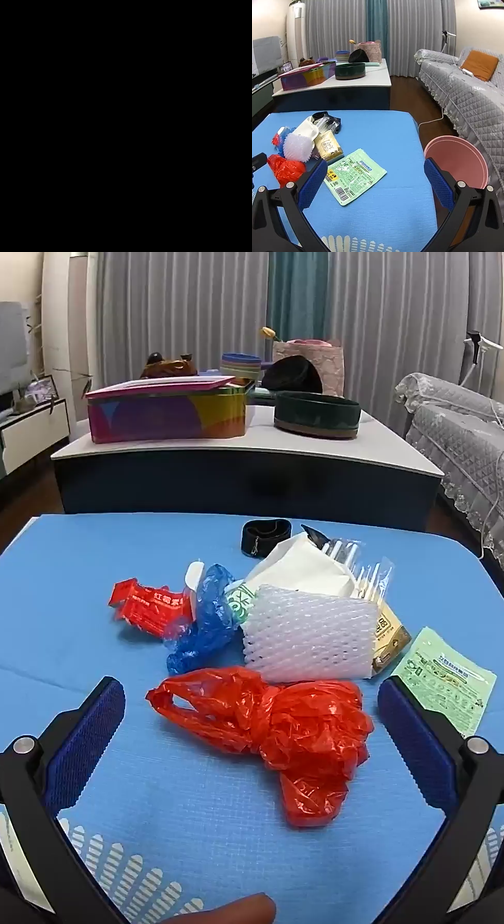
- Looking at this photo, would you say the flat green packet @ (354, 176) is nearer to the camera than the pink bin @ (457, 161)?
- yes
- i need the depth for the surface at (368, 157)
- 27.6 cm
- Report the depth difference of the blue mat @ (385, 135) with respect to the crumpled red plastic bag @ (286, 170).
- 17.8 cm
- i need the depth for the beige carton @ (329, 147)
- 25.7 cm
